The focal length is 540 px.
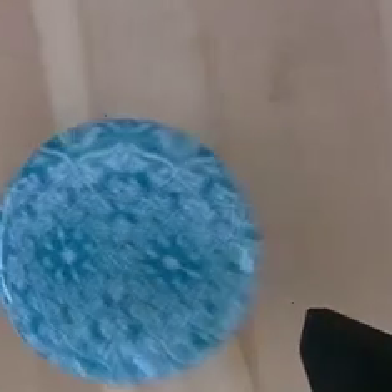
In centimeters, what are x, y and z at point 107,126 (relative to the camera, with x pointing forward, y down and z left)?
(12.1, -1.6, 2.0)

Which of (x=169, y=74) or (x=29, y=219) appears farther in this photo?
(x=169, y=74)

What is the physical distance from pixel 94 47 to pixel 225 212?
6.7cm

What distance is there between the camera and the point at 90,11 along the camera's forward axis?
0.508 ft

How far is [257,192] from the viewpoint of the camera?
16.1 cm

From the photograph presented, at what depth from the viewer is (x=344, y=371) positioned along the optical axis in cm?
9.7

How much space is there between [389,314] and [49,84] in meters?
0.118

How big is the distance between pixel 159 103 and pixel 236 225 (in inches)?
2.03

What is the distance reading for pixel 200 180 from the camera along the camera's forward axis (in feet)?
0.400

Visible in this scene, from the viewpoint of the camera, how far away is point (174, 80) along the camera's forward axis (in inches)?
6.22

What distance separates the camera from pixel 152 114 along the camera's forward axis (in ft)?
0.516

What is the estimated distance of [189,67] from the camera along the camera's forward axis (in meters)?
0.158

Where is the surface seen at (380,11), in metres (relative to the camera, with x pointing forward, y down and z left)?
(0.163, -0.050, -0.049)

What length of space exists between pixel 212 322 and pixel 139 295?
1.7cm

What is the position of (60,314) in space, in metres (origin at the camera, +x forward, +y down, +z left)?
(0.118, 0.027, 0.031)

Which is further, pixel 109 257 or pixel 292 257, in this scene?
pixel 292 257

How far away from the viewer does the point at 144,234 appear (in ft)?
0.391

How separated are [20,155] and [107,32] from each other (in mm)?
43

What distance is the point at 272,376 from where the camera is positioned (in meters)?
0.163

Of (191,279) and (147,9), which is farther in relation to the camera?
(147,9)

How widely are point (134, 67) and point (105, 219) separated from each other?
57 millimetres
